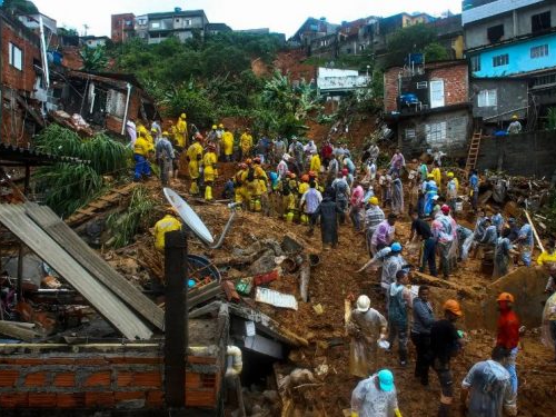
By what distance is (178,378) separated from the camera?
3774 millimetres

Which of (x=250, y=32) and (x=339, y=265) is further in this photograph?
(x=250, y=32)

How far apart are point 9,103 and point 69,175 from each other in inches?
328

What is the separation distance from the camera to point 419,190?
17.1 m

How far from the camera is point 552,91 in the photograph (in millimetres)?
28235

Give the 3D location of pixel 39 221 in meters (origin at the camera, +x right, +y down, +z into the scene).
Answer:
(-2.20, 0.12, 4.56)

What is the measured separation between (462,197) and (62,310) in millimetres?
16663

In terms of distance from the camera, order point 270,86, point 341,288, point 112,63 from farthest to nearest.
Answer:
point 112,63 → point 270,86 → point 341,288

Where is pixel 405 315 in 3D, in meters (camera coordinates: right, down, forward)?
(2.00, 1.68, 7.68)

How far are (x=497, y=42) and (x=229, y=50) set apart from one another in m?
19.0

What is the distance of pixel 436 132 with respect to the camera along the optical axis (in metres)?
26.4

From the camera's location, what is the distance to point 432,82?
91.8 feet

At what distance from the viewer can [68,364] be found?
3.79 m

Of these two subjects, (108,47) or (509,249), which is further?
(108,47)

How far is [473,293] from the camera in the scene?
391 inches

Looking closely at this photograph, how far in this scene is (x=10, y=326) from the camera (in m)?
4.26

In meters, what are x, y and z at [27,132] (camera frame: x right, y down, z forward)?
(-10.13, -3.05, 20.02)

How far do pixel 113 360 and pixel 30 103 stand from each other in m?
19.9

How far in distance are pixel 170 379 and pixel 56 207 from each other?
10107 mm

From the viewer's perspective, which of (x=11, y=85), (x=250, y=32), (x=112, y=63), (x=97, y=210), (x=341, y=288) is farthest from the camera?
(x=250, y=32)

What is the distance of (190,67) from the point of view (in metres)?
36.6

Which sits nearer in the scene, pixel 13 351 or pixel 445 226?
pixel 13 351

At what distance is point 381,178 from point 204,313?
47.8 ft
